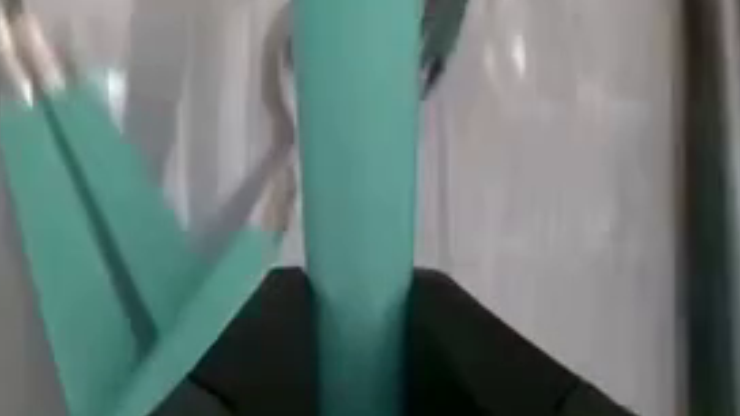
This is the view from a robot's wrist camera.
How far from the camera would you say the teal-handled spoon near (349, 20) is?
81mm

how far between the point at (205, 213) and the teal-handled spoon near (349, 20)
127mm

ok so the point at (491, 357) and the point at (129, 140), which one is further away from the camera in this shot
the point at (129, 140)

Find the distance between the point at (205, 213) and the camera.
201mm

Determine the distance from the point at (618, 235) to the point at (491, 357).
187mm

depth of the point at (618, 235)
260mm

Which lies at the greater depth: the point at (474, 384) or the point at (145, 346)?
the point at (145, 346)

